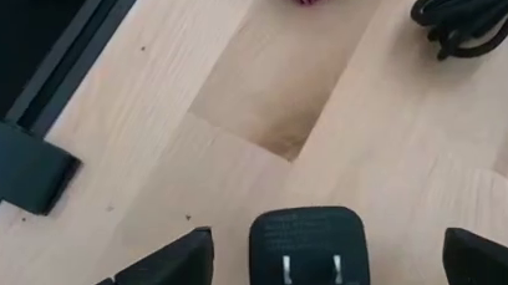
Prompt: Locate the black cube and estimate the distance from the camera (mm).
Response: <310, 266>, 98 mm

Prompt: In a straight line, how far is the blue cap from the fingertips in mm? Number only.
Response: No blue cap in this image

